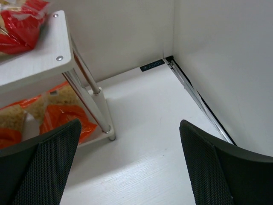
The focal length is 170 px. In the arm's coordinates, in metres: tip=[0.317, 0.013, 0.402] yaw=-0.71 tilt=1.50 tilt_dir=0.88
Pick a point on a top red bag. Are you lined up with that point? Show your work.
Top red bag: pixel (19, 25)
Spot straight below the gripper: (155, 190)
Offset right in the picture ≈ -0.194 m
Offset up in the picture ≈ 0.195 m
Picture right, in the arm's axes = (cos(yaw), sin(yaw)) = (cos(-0.71), sin(-0.71)) = (0.758, -0.652)
Picture up, in the arm's axes = (-sin(yaw), cos(yaw)) = (0.652, 0.758)
Move = offset right · picture right + offset up · picture up = -0.194 · (0.758, -0.652) + 0.195 · (0.652, 0.758) = (-0.020, 0.274) m
Goal = tip + move = (0.317, 0.013) + (-0.020, 0.274) = (0.297, 0.287) m
Distance to move = √((-0.020)² + 0.274²) = 0.275 m
Lined up (within 0.02 m)? 0.275 ≥ 0.02, so no
